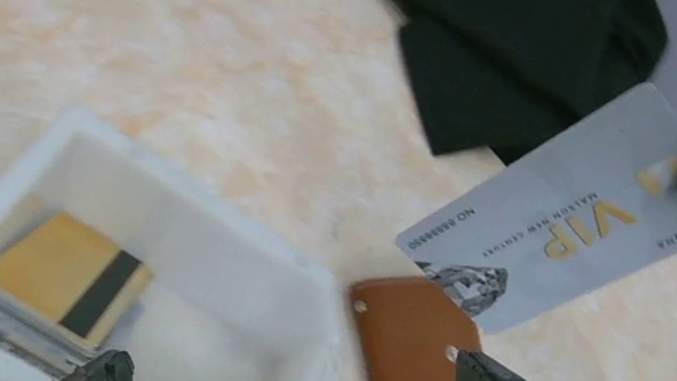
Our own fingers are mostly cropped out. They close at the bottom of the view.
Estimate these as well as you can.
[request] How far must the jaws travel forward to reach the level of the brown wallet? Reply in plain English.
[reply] Still 0.153 m.
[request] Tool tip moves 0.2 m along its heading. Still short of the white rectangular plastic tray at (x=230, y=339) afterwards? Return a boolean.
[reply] false
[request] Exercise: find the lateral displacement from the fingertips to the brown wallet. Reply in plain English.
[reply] It's 0.075 m right.
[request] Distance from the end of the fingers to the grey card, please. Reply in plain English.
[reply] My estimate: 0.102 m.
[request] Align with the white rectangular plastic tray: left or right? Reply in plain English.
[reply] Left!
